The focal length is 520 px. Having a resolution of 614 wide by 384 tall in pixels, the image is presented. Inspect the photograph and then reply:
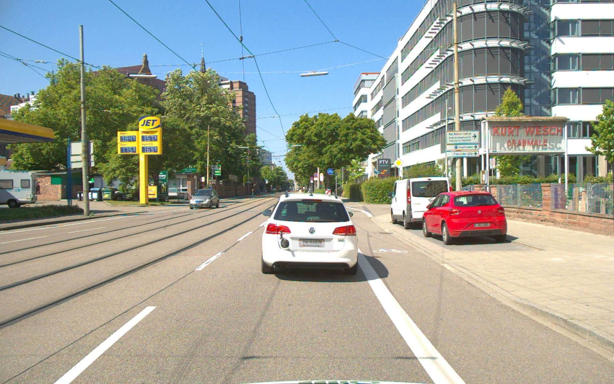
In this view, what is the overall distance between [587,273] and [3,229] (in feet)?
76.6

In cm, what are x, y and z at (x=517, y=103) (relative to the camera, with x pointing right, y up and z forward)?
(1739, 688, 4369)

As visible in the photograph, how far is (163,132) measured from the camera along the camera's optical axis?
49691mm

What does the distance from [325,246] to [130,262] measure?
4.71 metres

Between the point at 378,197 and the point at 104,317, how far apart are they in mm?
39765

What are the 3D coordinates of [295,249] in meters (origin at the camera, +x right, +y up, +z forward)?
(-0.27, -0.91, 8.24)

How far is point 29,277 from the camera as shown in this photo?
9.30m

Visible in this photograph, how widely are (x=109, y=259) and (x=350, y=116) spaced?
44505mm

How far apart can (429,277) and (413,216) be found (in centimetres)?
1165

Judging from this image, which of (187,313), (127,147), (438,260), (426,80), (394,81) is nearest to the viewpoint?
(187,313)

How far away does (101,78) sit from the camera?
7352 cm

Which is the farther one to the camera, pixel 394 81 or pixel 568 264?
pixel 394 81

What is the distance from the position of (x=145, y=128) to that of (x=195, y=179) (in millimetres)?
26148

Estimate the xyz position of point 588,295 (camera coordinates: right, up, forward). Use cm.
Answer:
(373, -138, 697)

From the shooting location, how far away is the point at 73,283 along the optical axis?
27.7ft

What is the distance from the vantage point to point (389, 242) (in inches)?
606

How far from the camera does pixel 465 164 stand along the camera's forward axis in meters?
48.8

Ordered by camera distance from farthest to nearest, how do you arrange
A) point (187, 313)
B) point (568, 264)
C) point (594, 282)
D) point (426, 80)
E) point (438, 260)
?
point (426, 80), point (438, 260), point (568, 264), point (594, 282), point (187, 313)

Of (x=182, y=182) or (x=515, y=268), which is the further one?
(x=182, y=182)

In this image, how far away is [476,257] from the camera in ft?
37.3

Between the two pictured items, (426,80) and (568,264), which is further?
(426,80)

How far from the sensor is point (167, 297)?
7244mm

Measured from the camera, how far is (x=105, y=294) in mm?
7471
